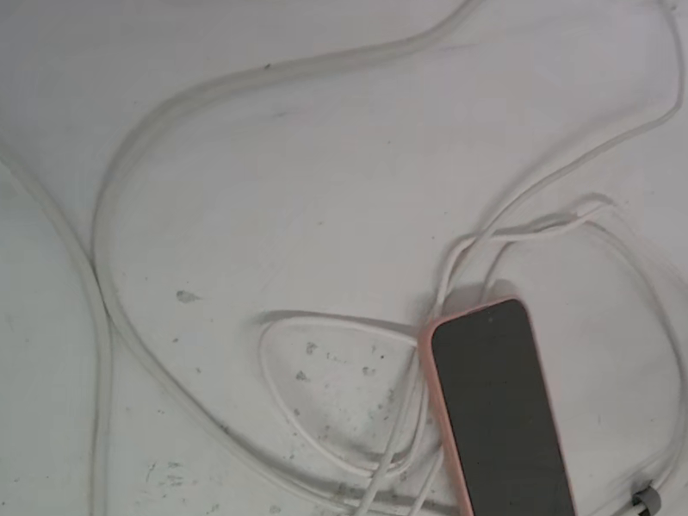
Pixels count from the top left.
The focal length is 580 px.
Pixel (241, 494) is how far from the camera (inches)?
About 11 in.
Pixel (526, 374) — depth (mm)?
About 317 mm.
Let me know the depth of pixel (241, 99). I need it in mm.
About 292 mm.
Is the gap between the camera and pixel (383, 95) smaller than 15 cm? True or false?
False.
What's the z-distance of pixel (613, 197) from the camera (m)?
About 0.38 m.
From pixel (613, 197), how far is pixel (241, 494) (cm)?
About 29 cm.
